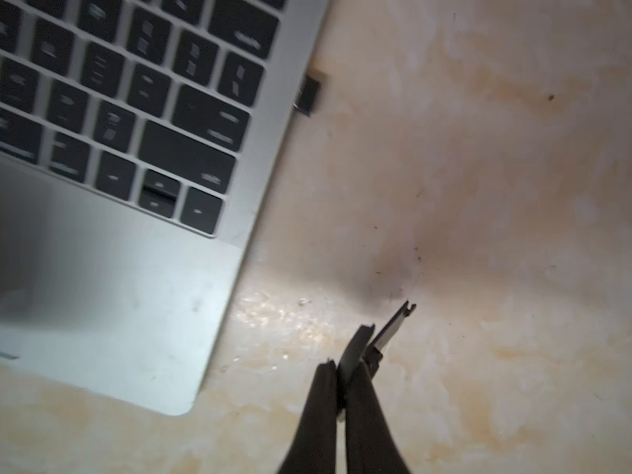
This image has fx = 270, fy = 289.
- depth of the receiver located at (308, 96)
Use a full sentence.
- From the viewpoint of this photo, the receiver located at (308, 96) is 11.5 centimetres away.
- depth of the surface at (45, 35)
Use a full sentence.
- From the viewpoint of this photo, the surface at (45, 35) is 11.2 centimetres away.
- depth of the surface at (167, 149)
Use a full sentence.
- From the viewpoint of this photo, the surface at (167, 149) is 11.9 centimetres away.
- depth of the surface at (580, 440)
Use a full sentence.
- From the viewpoint of this photo, the surface at (580, 440) is 15.6 centimetres away.
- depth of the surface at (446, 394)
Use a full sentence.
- From the viewpoint of this photo, the surface at (446, 394) is 15.1 centimetres away.
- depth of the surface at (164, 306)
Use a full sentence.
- From the viewpoint of this photo, the surface at (164, 306) is 13.4 centimetres away.
